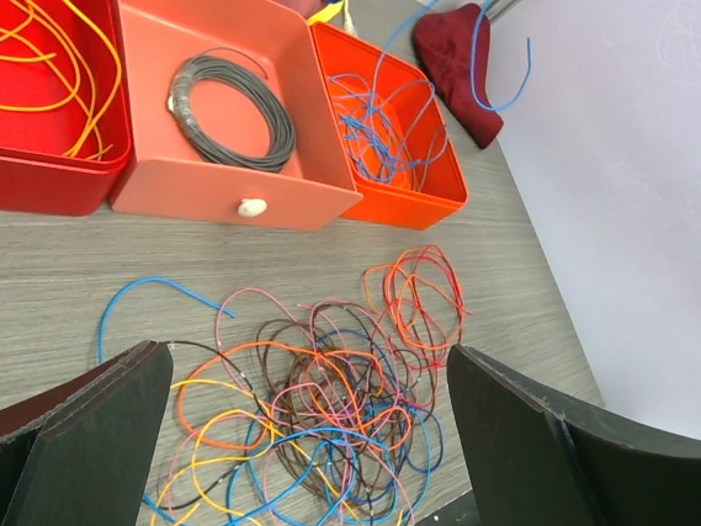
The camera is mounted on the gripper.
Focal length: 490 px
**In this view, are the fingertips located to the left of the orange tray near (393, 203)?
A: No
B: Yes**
B

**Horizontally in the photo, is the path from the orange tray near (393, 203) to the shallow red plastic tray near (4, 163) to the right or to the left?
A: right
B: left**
B

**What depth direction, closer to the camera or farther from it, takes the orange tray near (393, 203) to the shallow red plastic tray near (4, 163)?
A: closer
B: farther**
A

